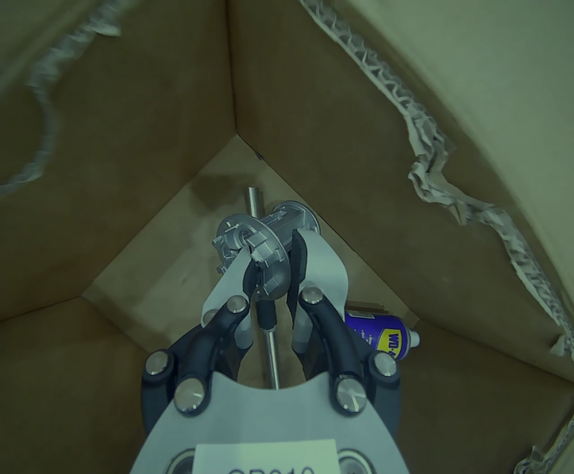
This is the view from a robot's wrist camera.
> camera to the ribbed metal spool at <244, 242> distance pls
Around 12.5 cm.
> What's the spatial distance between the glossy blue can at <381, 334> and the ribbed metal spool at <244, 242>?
Around 15.6 cm.
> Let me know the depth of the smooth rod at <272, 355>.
Around 21.0 cm.
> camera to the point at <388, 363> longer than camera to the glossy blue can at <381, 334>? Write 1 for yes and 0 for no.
0
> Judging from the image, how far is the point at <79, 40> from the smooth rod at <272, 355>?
Around 23.9 cm.
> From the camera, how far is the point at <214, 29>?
Around 10.3 cm.
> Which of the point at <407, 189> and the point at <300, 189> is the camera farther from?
The point at <300, 189>.
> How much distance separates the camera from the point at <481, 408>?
Around 14.8 cm.
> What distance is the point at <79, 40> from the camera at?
Around 6.3 cm.
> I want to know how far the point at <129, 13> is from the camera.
Around 6.9 cm.
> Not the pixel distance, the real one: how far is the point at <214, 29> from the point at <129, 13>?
Around 4.8 cm.
